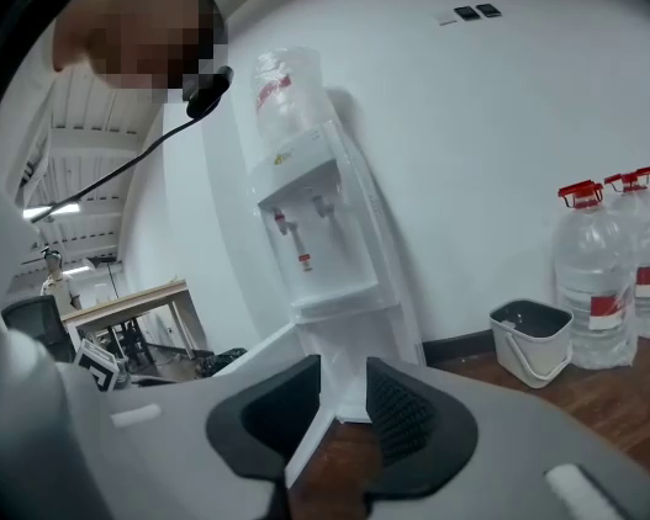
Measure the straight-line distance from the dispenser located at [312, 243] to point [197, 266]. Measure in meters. 0.701
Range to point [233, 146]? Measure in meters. 0.856
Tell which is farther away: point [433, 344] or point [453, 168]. point [433, 344]
